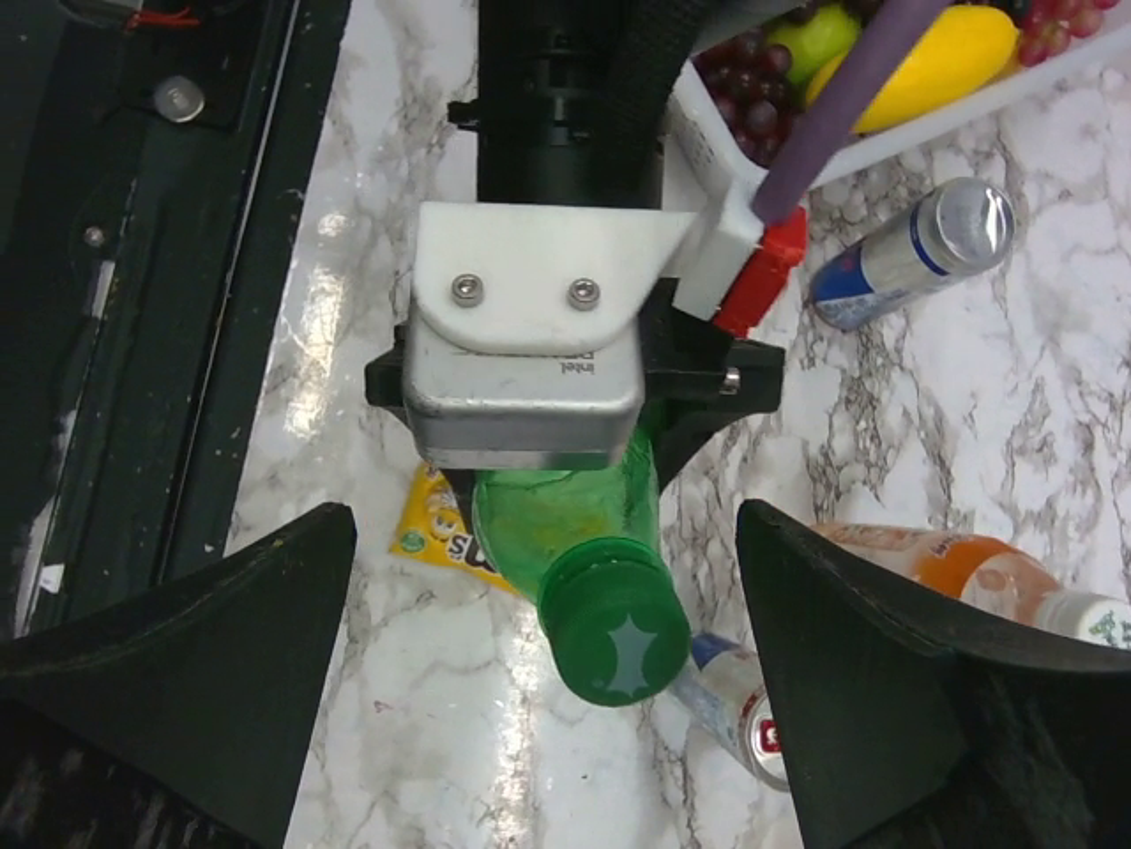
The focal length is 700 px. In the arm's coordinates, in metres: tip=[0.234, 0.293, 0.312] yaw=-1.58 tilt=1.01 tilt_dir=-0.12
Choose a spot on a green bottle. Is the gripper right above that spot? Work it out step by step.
Green bottle: at (571, 538)
Where the gripper would land: (525, 519)
Offset right in the picture ≈ 0.010 m
Offset up in the picture ≈ -0.005 m
Picture right, in the arm's axes = (cos(yaw), sin(yaw)) = (cos(-1.58), sin(-1.58)) = (-0.009, -1.000)
Picture up, in the arm's axes = (-sin(yaw), cos(yaw)) = (1.000, -0.009)
Move = offset right × picture right + offset up × picture up = 0.010 × (-0.009, -1.000) + (-0.005) × (1.000, -0.009) = (-0.005, -0.010) m
Target = tip + move = (0.234, 0.293) + (-0.005, -0.010) = (0.229, 0.283) m
Distance to move = √((-0.005)² + (-0.010)²) = 0.011 m
Lined up (within 0.02 m)? 0.011 < 0.02, so yes
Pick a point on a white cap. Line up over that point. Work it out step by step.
White cap: at (1073, 614)
Where the gripper would land: (525, 519)
Offset right in the picture ≈ 0.207 m
Offset up in the picture ≈ -0.038 m
Picture right, in the arm's axes = (cos(yaw), sin(yaw)) = (cos(-1.58), sin(-1.58)) = (-0.009, -1.000)
Picture up, in the arm's axes = (-sin(yaw), cos(yaw)) = (1.000, -0.009)
Move = offset right × picture right + offset up × picture up = 0.207 × (-0.009, -1.000) + (-0.038) × (1.000, -0.009) = (-0.040, -0.207) m
Target = tip + move = (0.234, 0.293) + (-0.040, -0.207) = (0.194, 0.086) m
Distance to move = √((-0.040)² + (-0.207)²) = 0.211 m
Lined up to begin with (within 0.02 m)? 0.211 ≥ 0.02, so no
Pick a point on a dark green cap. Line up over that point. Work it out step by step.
Dark green cap: at (614, 623)
Where the gripper would land: (525, 519)
Offset right in the picture ≈ 0.013 m
Offset up in the picture ≈ -0.021 m
Picture right, in the arm's axes = (cos(yaw), sin(yaw)) = (cos(-1.58), sin(-1.58)) = (-0.009, -1.000)
Picture up, in the arm's axes = (-sin(yaw), cos(yaw)) = (1.000, -0.009)
Move = offset right × picture right + offset up × picture up = 0.013 × (-0.009, -1.000) + (-0.021) × (1.000, -0.009) = (-0.021, -0.013) m
Target = tip + move = (0.234, 0.293) + (-0.021, -0.013) = (0.213, 0.280) m
Distance to move = √((-0.021)² + (-0.013)²) = 0.025 m
Lined up to begin with (within 0.02 m)? 0.025 ≥ 0.02, so no
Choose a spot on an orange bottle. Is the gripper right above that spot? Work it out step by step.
Orange bottle: at (979, 570)
Where the gripper would land: (525, 519)
Offset right in the picture ≈ 0.203 m
Offset up in the picture ≈ -0.024 m
Picture right, in the arm's axes = (cos(yaw), sin(yaw)) = (cos(-1.58), sin(-1.58)) = (-0.009, -1.000)
Picture up, in the arm's axes = (-sin(yaw), cos(yaw)) = (1.000, -0.009)
Move = offset right × picture right + offset up × picture up = 0.203 × (-0.009, -1.000) + (-0.024) × (1.000, -0.009) = (-0.026, -0.203) m
Target = tip + move = (0.234, 0.293) + (-0.026, -0.203) = (0.208, 0.090) m
Distance to move = √((-0.026)² + (-0.203)²) = 0.205 m
Lined up (within 0.02 m)? 0.205 ≥ 0.02, so no
